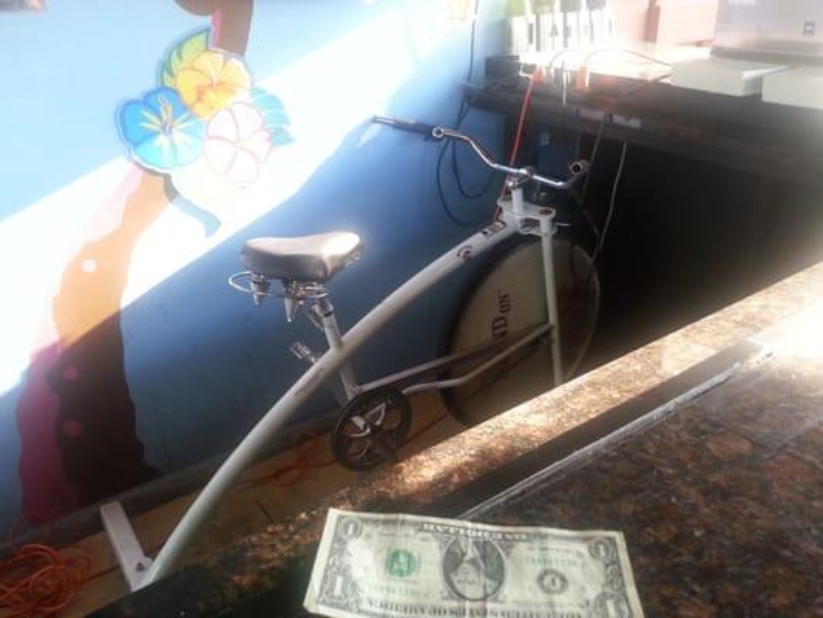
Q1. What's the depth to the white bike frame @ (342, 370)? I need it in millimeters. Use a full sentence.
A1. The z-distance from the camera to the white bike frame @ (342, 370) is 2254 millimeters.

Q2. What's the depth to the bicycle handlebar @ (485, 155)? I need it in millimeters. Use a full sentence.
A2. The z-distance from the camera to the bicycle handlebar @ (485, 155) is 2239 millimeters.

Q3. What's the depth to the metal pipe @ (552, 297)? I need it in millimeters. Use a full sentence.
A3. The z-distance from the camera to the metal pipe @ (552, 297) is 2499 millimeters.

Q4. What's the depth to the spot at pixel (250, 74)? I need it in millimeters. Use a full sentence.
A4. The z-distance from the camera to the spot at pixel (250, 74) is 2194 millimeters.

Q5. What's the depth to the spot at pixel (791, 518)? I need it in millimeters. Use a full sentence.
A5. The z-distance from the camera to the spot at pixel (791, 518) is 1316 millimeters.

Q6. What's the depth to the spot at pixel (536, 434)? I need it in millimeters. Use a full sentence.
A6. The z-distance from the camera to the spot at pixel (536, 434) is 1444 millimeters.

